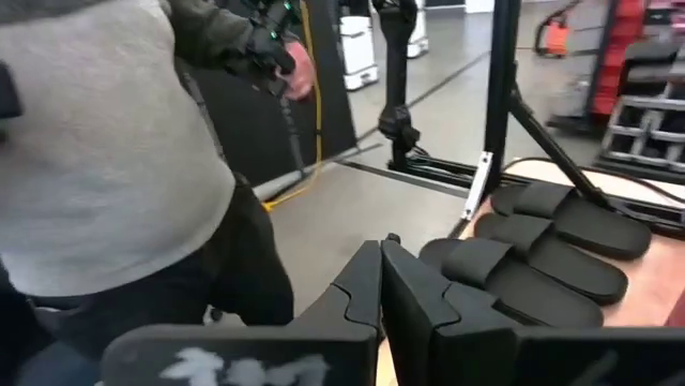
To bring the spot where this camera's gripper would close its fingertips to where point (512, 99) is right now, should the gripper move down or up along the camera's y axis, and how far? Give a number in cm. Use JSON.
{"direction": "up", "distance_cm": 19.9}

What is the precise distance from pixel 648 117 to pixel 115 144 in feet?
7.66

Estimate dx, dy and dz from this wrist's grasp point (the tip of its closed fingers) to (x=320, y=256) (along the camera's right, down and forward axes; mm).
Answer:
(-133, 315, 1732)

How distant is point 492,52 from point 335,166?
2.04m

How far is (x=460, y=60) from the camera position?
13.430ft

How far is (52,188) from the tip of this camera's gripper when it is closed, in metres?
0.43

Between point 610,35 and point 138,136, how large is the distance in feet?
8.25

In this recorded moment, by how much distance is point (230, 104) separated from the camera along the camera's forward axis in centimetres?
216.3

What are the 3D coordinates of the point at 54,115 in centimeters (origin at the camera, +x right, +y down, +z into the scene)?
(-29.9, -8.1, 35.1)

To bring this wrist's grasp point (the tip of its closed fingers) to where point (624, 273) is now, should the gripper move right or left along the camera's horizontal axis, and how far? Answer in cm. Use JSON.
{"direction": "right", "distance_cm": 42.4}

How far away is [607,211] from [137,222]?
30.43 inches

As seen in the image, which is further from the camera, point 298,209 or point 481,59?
point 481,59

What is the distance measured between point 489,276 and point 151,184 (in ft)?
1.72

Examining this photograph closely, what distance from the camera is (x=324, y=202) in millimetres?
2263

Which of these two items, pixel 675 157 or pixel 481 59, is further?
pixel 481 59

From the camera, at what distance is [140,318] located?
20.18 inches

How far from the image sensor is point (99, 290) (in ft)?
1.52

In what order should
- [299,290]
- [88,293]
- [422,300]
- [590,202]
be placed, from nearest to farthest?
[422,300] < [88,293] < [590,202] < [299,290]

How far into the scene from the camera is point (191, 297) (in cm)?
57.4

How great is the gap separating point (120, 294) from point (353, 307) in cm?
54.1

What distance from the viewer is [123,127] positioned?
405mm

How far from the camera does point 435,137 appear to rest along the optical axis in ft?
8.80

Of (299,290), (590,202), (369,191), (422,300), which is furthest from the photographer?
(369,191)

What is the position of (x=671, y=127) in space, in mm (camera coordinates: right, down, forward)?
(1672, -341, 1734)

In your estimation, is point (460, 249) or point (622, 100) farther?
point (622, 100)

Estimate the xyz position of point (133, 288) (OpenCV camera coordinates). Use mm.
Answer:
(-302, 136, 491)

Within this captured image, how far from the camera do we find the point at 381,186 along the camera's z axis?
230.4cm
